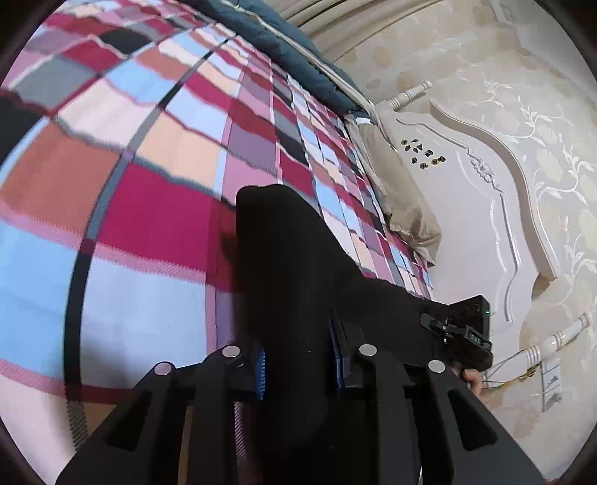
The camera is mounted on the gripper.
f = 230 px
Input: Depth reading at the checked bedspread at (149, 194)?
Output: 104 millimeters
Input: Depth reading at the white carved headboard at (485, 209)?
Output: 672 millimeters
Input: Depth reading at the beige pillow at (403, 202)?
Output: 524 millimeters
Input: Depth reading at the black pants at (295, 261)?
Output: 117 millimeters
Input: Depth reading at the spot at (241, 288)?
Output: 134 millimeters
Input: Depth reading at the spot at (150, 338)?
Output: 80 millimeters
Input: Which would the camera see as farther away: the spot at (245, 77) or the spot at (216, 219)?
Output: The spot at (245, 77)
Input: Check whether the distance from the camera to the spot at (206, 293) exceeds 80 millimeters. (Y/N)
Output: Y
